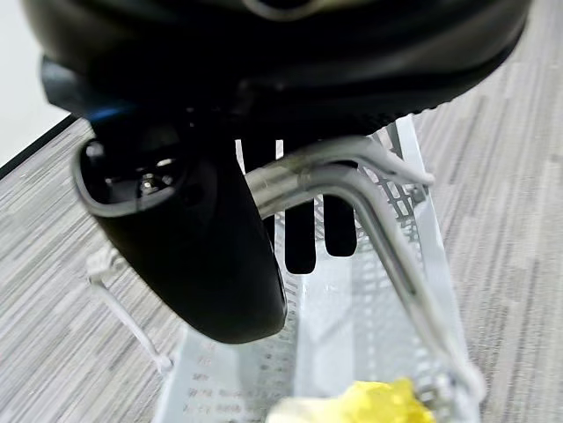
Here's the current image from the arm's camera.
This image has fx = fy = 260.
- Now find how far the spot at pixel (x=529, y=307) is from the spot at pixel (x=87, y=151).
Options: 76.1 centimeters | 21.7 centimeters | 50.1 centimeters | 33.0 centimeters
- 76.1 centimeters
- Now find how far the spot at pixel (x=388, y=213) is from the spot at pixel (x=450, y=121).
Options: 53.6 centimeters | 104.1 centimeters
- 104.1 centimeters
- Now find how far the spot at pixel (x=501, y=303) is from the spot at pixel (x=192, y=312).
Options: 70.5 centimeters | 242.4 centimeters | 130.8 centimeters | 38.0 centimeters
- 70.5 centimeters
- Report the depth value at the spot at pixel (x=529, y=307).
Options: 54.2 centimeters | 106.7 centimeters
- 54.2 centimeters
- Work out how far the spot at pixel (x=450, y=121) is from the camera's viewpoint.
Options: 91.6 centimeters | 387.6 centimeters | 188.4 centimeters
- 91.6 centimeters
